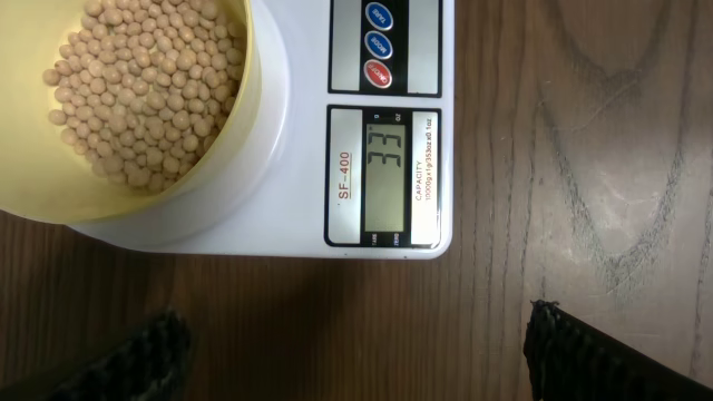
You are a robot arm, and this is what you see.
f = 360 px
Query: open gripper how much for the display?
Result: Something like 2.0 centimeters.
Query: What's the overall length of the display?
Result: I'd put the display at 5.2 centimeters.
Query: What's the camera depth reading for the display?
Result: Maybe 17.5 centimeters.
